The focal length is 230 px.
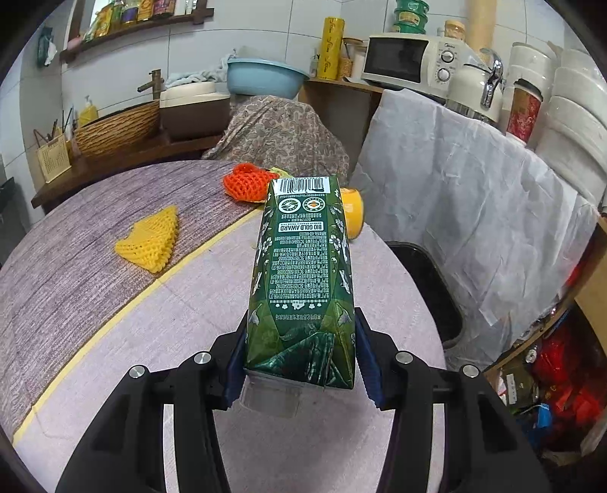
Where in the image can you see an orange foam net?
[244,182]

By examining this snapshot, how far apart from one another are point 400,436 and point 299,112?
878mm

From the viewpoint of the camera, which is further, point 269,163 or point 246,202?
point 269,163

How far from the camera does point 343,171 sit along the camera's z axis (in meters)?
0.979

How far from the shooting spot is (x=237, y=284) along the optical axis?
0.761ft

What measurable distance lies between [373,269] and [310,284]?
0.193 meters

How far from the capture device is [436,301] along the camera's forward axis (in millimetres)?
508

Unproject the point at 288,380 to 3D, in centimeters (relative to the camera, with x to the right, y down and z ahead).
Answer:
(-0.6, 5.1, 8.3)

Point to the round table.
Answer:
(95, 303)

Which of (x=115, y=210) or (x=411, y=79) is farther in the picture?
(x=411, y=79)

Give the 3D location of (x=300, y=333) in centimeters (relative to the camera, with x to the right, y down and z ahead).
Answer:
(-0.2, 3.2, 8.7)

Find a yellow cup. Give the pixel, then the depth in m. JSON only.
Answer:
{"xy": [352, 214], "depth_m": 0.261}

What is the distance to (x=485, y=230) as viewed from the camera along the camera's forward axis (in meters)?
0.419

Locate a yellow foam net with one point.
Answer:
(152,239)

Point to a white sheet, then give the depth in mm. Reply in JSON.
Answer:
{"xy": [474, 197], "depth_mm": 436}

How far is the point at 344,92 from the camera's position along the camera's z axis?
989mm

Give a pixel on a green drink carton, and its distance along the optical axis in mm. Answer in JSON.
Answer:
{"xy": [304, 273], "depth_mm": 100}

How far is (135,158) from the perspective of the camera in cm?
53.5

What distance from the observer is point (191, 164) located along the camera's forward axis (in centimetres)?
44.4

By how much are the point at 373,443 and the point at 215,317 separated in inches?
7.01

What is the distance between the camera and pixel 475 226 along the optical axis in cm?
44.1

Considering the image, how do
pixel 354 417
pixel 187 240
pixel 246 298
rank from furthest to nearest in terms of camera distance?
pixel 187 240, pixel 246 298, pixel 354 417

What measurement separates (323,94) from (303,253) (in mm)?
1349
